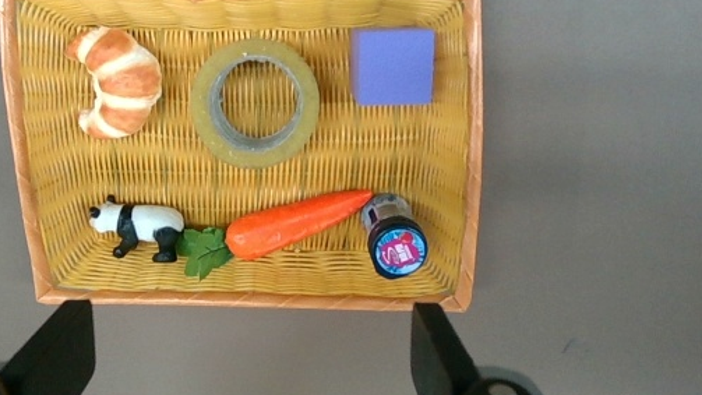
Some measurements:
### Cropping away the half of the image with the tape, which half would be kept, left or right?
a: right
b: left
a

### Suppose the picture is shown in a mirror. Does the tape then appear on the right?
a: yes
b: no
a

